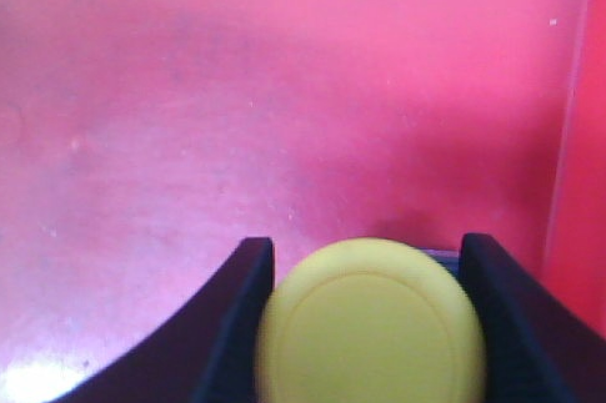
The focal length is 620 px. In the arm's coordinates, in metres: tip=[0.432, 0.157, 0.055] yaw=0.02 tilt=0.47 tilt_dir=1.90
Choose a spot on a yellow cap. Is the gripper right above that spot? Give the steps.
Yellow cap: at (371, 341)
Going straight down, the gripper lands at: (367, 281)
Gap right in the picture ≈ 0.004 m
Gap up in the picture ≈ -0.006 m
Picture right, in the arm's axes = (cos(yaw), sin(yaw)) = (cos(0.02), sin(0.02)) = (1.000, 0.020)
Picture up, in the arm's axes = (-sin(yaw), cos(yaw)) = (-0.020, 1.000)
Move = gap right × picture right + gap up × picture up = 0.004 × (1.000, 0.020) + (-0.006) × (-0.020, 1.000) = (0.004, -0.006) m
Goal = tip + move = (0.432, 0.157) + (0.004, -0.006) = (0.436, 0.151) m
Length of the move = √(0.004² + (-0.006)²) = 0.007 m
Lined up (within 0.02 m)? 0.007 < 0.02, so yes
